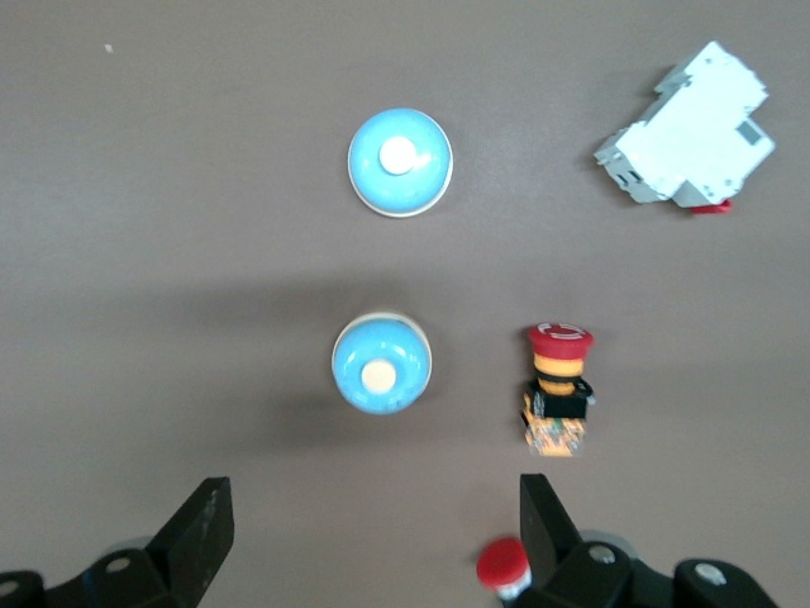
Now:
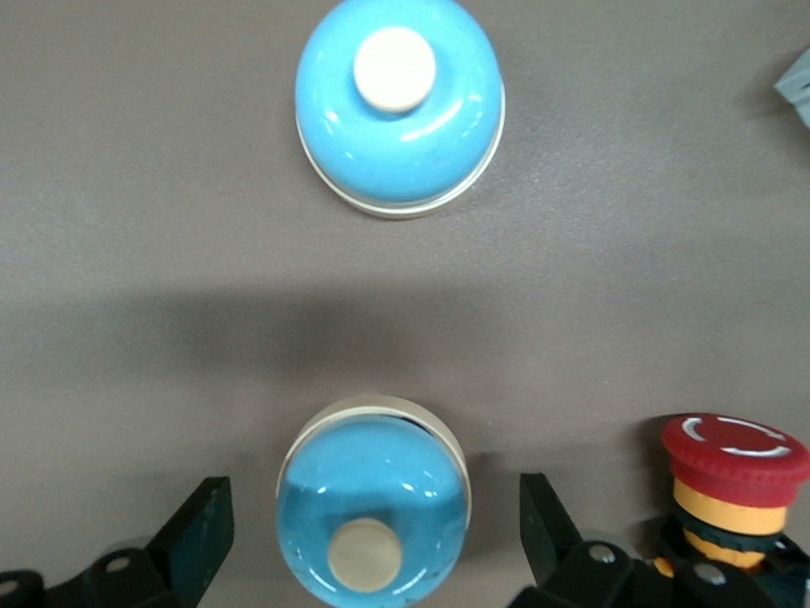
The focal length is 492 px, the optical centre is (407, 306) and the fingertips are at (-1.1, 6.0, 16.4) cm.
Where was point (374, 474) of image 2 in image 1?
[384, 343]
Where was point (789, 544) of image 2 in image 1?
[585, 384]
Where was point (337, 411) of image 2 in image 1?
[365, 315]
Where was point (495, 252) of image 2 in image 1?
[448, 237]
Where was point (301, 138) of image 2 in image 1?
[350, 178]
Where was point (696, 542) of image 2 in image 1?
[542, 384]
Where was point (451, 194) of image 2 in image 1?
[425, 207]
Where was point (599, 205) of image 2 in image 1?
[503, 213]
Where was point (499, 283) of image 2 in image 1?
[450, 253]
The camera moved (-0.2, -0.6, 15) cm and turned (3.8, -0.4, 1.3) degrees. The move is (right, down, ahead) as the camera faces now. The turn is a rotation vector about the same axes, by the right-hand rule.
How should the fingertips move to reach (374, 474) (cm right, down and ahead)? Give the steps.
In image 1: (384, 343)
Lens distortion: small
Without the rotation = (384, 343) rotated by (-3.8, 0.4, -1.3) degrees = (389, 376)
Disparity in y = 376 - 474 = -98 px
Pixels from centre = 376 - 306 = 70 px
Depth = (focal length * move down - pixels from centre * move ahead) / disparity = (492 * (-0.6) - 70 * 15) / (-98) = (-295.2 - 1050) / (-98) = -1345.2 / (-98) = 13.7 cm
Right of the camera = (x - centre x) * depth / focal length = (374 - 407) * 13.7 / 492 = -0.9 cm
Down from the camera = (y - centre y) * depth / focal length = (474 - 306) * 13.7 / 492 = 4.7 cm
From the fingertips = (right, down, depth) - fingertips = (-0.9, 4.7, 13.7) - (-1.1, 6.0, 16.4) = (0.2, -1.3, -2.7) cm
Between the fingers? maybe
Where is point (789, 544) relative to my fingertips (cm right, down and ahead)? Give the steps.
In image 1: (585, 384)
Lens distortion: small
Without the rotation = (585, 384) rotated by (-3.8, 0.4, -1.3) degrees = (593, 414)
Disparity in x = 593 - 789 = -196 px
Pixels from centre = 593 - 407 = 186 px
Depth = (focal length * move right - pixels from centre * move ahead) / disparity = (492 * (-0.2) - 186 * 15) / (-196) = (-98.4 - 2790) / (-196) = -2888.4 / (-196) = 14.7 cm
Right of the camera = (x - centre x) * depth / focal length = (789 - 407) * 14.7 / 492 = 11.4 cm
Down from the camera = (y - centre y) * depth / focal length = (544 - 306) * 14.7 / 492 = 7.1 cm
From the fingertips = (right, down, depth) - fingertips = (11.4, 7.1, 14.7) - (-1.1, 6.0, 16.4) = (12.5, 1.1, -1.7) cm
Between the fingers? no
